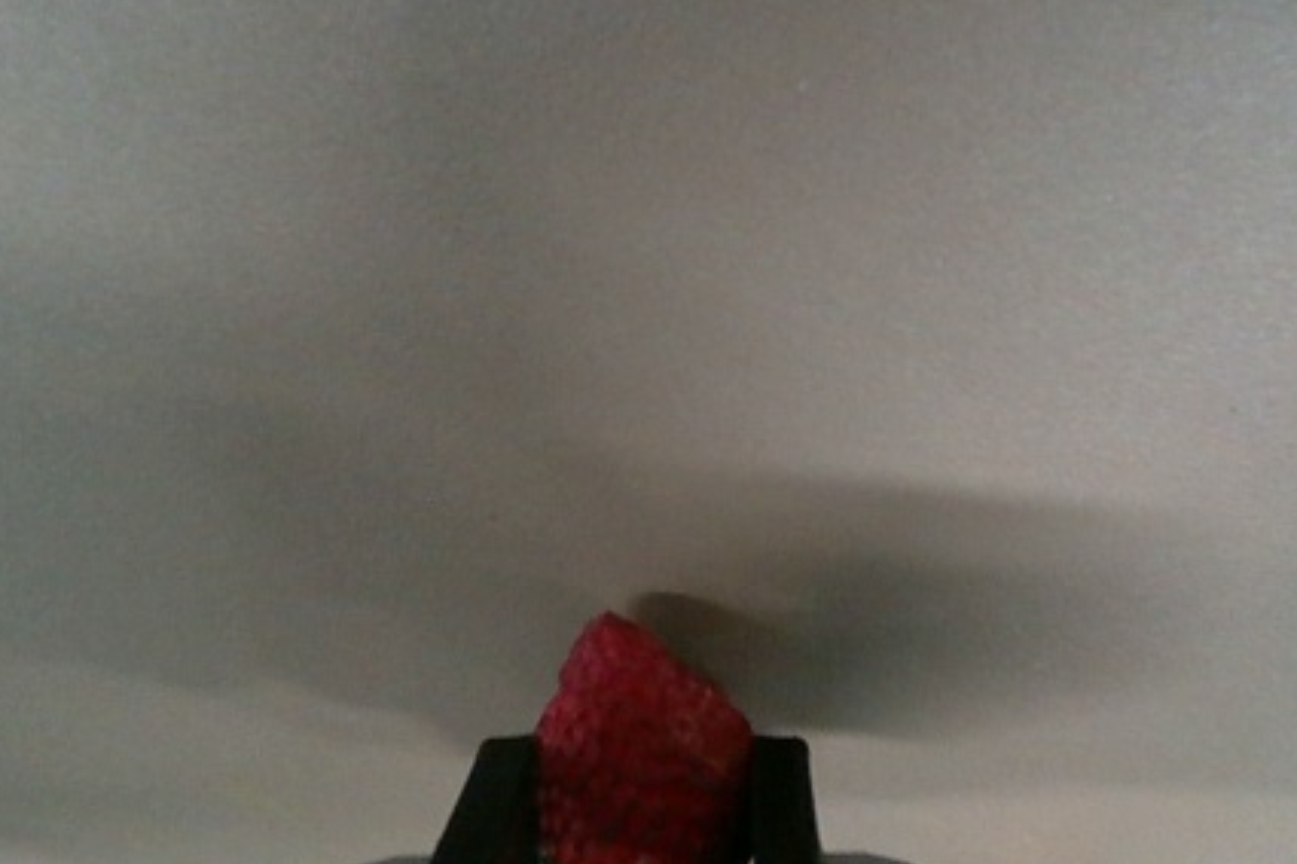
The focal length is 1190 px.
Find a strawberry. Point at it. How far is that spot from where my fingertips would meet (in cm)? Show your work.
Where the fingertips would meet: at (644, 801), depth ~ 16.4 cm
Strawberry: at (642, 746), depth ~ 14.7 cm
Ahead = object depth - fingertip depth = 14.7 - 16.4 = -1.7 cm
Right of the fingertips ~ 0.1 cm
Down from the fingertips ~ -1.3 cm
Total distance = sqrt(ahead**2 + right**2 + down**2) = sqrt((-1.7)**2 + 0.1**2 + (-1.3)**2) = 2.1 cm
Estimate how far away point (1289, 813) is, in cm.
16.5
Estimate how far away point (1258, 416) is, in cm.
13.2
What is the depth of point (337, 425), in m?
0.15
